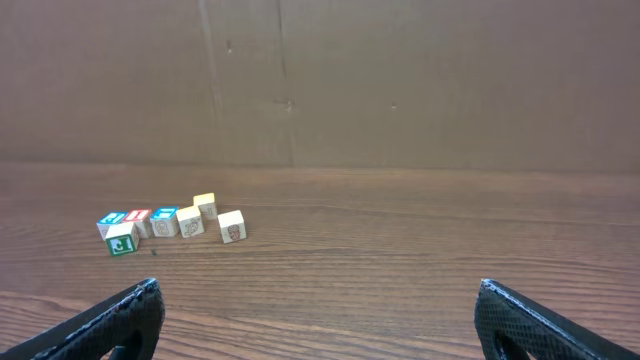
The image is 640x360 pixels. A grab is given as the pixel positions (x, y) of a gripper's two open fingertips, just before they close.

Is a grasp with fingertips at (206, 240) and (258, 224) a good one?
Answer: Yes

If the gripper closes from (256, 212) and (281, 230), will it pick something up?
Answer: No

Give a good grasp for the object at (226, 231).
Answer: [[214, 237], [251, 227]]

